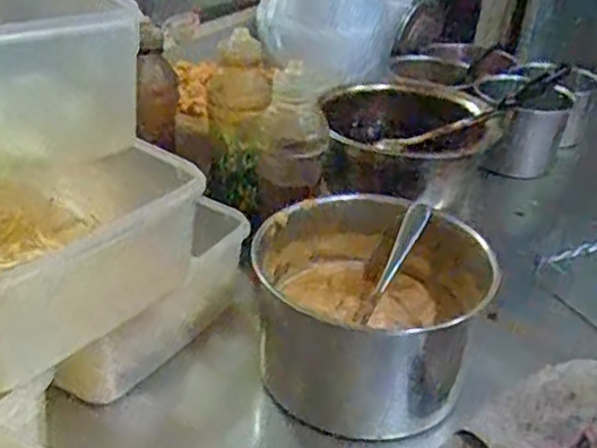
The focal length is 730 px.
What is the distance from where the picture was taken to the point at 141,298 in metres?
0.58

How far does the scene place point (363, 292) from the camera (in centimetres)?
67.7

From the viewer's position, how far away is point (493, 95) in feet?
3.16

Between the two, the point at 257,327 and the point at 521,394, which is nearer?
the point at 521,394

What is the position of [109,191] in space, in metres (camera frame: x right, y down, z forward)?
(-0.157, -0.027, 0.611)

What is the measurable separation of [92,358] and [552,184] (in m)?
0.71

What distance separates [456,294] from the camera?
662 mm

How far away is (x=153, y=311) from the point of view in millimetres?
595

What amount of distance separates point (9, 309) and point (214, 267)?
9.40 inches

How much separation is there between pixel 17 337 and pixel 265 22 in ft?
2.32

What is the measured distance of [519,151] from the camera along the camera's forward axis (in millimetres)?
983

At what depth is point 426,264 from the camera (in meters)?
0.66

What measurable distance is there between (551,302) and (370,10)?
562 millimetres

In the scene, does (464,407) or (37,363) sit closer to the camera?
(37,363)

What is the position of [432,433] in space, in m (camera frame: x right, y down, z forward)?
(0.107, 0.167, 0.579)

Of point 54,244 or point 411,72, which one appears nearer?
point 54,244

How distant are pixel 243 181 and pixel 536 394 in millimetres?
349

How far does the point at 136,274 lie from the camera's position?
0.56m

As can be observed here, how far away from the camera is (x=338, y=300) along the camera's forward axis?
664 mm

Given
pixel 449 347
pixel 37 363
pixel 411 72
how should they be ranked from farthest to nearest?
pixel 411 72 → pixel 449 347 → pixel 37 363

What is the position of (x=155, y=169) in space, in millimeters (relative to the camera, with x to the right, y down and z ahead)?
(-114, -43, 585)

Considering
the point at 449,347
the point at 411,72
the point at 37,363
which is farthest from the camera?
the point at 411,72

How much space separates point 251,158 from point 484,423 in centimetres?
33.6
